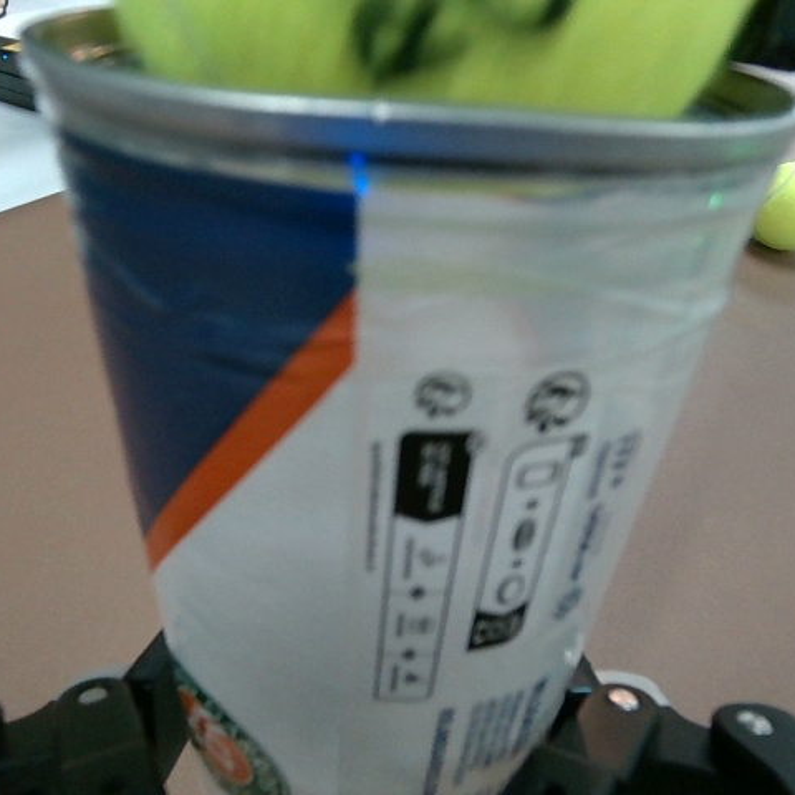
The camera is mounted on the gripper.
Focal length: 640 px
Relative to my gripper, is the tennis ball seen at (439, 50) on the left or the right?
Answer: right
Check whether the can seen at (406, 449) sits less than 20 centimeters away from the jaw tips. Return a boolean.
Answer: true
